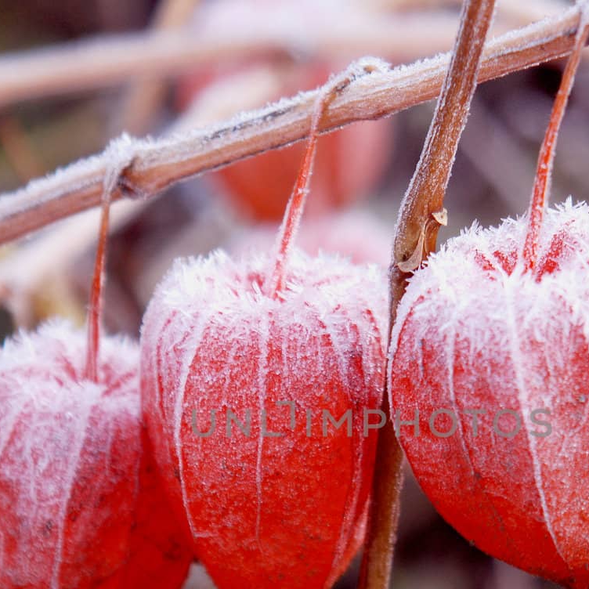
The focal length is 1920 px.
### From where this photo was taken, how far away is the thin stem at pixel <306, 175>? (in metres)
0.25 m

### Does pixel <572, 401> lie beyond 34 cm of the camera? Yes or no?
no

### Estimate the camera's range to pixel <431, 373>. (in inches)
9 in

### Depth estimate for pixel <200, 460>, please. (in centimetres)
24 cm

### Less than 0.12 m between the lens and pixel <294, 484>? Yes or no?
no

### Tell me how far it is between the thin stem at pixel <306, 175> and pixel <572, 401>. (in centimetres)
5 cm

